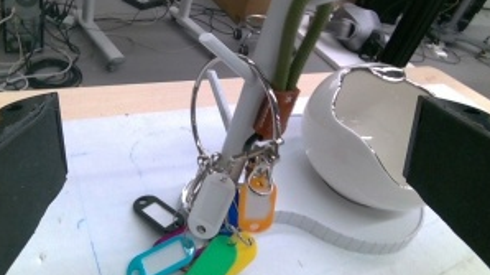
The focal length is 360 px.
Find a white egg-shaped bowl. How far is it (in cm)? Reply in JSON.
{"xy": [352, 145], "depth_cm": 27.5}
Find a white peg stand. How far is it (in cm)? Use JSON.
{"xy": [278, 15], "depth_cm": 19.3}
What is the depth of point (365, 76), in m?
0.33
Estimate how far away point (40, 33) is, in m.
1.53
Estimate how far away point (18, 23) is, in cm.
147.8
